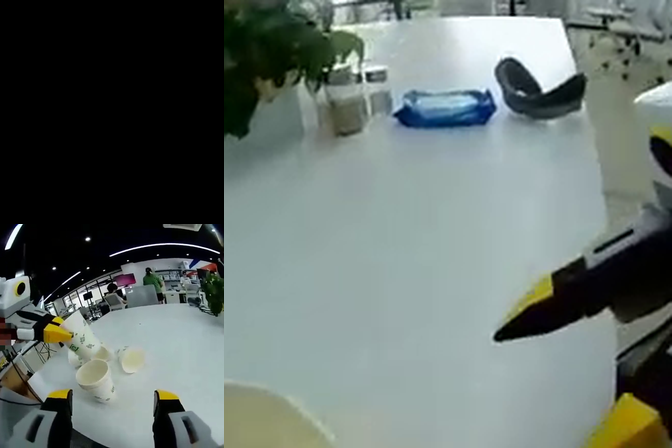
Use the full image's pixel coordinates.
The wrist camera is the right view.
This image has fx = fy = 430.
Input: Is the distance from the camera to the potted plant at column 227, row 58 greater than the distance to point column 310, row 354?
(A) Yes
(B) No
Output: A
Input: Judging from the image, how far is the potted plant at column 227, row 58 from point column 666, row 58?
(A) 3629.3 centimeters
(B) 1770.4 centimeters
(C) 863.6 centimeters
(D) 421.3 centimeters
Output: D
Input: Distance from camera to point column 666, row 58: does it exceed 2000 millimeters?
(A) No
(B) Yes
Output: B
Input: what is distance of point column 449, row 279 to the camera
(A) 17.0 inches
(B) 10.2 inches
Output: A
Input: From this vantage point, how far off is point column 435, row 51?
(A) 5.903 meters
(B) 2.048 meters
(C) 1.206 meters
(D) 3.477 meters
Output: C
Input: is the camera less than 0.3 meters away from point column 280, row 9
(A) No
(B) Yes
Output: A
